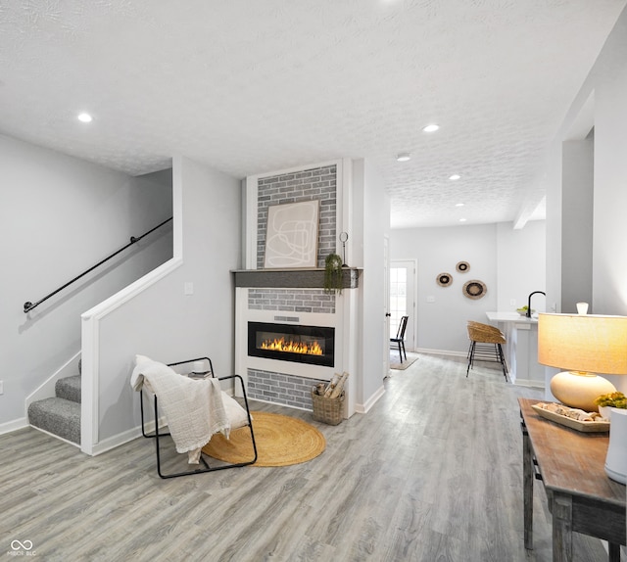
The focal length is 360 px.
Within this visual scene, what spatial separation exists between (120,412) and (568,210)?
153 inches

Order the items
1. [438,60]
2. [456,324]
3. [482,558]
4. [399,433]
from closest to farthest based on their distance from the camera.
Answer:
[482,558], [438,60], [399,433], [456,324]

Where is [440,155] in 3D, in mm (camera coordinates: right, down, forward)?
(1266, -1256, 3547)

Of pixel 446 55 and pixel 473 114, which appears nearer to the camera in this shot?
pixel 446 55

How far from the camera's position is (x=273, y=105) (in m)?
2.61

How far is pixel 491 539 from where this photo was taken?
6.17 feet

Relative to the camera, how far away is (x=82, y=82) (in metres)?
2.30

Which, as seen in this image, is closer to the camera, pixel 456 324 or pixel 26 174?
pixel 26 174

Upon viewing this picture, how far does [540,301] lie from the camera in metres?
6.62

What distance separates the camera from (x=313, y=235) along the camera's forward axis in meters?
3.85

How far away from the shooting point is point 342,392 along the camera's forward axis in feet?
11.4

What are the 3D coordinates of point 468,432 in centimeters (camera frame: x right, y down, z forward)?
(145, 141, 331)

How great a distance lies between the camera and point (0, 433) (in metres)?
3.10

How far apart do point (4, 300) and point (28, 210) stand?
2.78 ft

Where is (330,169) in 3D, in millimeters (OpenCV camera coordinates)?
(184, -1191, 3809)

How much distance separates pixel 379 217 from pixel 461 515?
10.3 feet

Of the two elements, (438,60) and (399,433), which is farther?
(399,433)

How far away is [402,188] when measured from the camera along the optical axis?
4.70 m

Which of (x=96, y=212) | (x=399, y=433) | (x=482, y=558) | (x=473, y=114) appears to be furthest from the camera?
(x=96, y=212)

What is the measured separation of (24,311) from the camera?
3.26 m

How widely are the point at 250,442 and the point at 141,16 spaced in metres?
3.00

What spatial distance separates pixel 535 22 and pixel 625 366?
1.69m

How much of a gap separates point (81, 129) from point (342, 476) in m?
3.46
